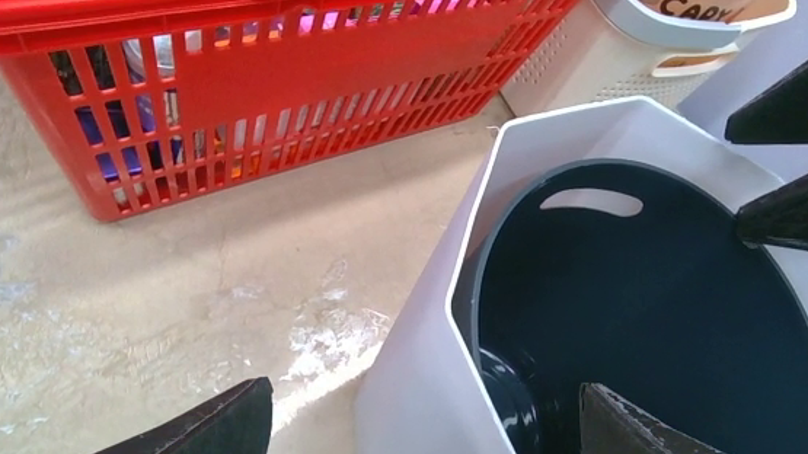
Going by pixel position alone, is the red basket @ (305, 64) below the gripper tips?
no
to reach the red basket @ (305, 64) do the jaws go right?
no
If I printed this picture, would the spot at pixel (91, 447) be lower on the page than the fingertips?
yes
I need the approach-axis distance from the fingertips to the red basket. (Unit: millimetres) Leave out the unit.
270
